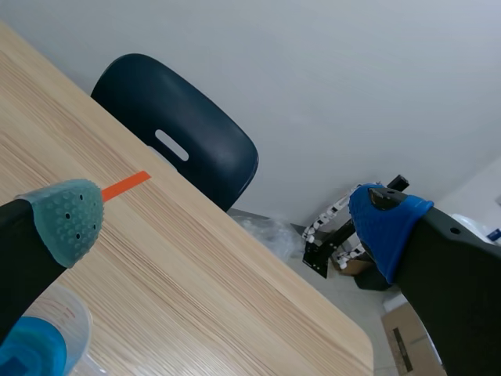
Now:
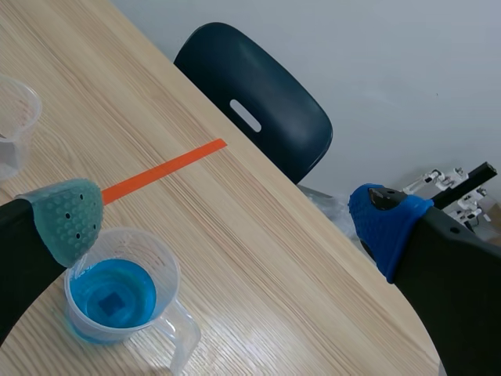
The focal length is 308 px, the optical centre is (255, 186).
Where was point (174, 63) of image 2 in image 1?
[91, 95]
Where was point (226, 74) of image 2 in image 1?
[149, 104]
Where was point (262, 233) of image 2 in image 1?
[191, 265]
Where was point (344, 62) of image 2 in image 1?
[268, 89]
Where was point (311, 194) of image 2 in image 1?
[248, 217]
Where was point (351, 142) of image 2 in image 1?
[282, 164]
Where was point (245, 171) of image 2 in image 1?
[171, 203]
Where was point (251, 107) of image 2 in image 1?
[177, 136]
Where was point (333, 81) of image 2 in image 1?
[259, 107]
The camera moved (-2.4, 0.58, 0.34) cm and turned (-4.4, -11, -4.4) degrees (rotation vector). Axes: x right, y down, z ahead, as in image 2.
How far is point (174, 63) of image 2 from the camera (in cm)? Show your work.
Match in image 1: (91, 95)
Lens distortion: small
With the camera's turn undone = (91, 95) rotated by (4.4, 11, 4.4) degrees = (165, 67)
Shift in x = 165 - 174 = -9 px, too small to triangulate
Depth by eye ≈ 76.0 cm
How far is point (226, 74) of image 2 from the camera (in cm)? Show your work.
Match in image 1: (149, 104)
Lens distortion: small
With the camera's turn undone = (149, 104) rotated by (4.4, 11, 4.4) degrees = (217, 77)
Shift in x = 217 - 226 = -9 px, too small to triangulate
Depth by eye ≈ 74.1 cm
